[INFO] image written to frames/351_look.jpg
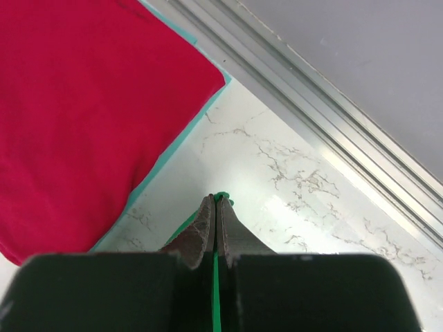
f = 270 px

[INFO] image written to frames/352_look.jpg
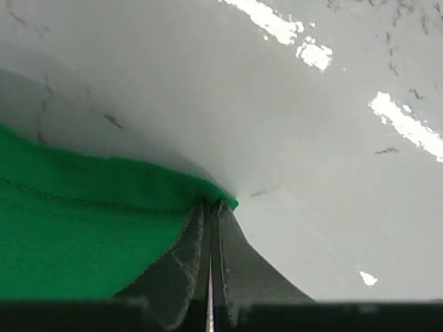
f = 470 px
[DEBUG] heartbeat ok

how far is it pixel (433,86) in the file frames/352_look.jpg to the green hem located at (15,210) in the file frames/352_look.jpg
Best guess: 0.14 m.

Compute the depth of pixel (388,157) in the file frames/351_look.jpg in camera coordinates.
0.24 m, roughly.

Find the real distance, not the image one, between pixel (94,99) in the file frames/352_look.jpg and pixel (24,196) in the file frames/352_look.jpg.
Looks like 0.04 m.

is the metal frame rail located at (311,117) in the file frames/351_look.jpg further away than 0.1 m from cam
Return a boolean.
True

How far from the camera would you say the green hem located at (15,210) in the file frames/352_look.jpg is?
Approximately 0.14 m.

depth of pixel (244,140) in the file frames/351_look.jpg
Approximately 0.24 m.

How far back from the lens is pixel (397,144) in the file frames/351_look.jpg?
Depth: 0.24 m.

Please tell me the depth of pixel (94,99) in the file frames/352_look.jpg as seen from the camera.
Around 0.13 m.

